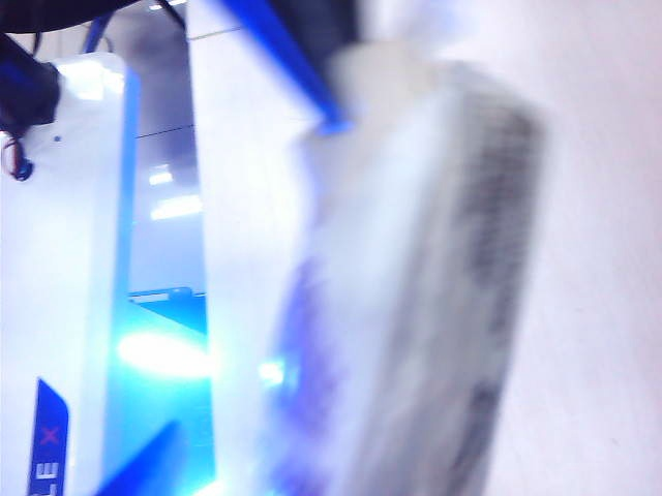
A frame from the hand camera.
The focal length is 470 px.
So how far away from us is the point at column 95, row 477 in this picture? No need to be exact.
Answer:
31cm
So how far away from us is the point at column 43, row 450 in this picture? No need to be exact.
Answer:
32cm
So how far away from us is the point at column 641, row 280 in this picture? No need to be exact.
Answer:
29cm
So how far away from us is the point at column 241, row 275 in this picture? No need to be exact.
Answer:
33cm
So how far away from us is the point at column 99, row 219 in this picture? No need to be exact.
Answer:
36cm
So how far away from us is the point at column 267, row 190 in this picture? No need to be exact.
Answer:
35cm
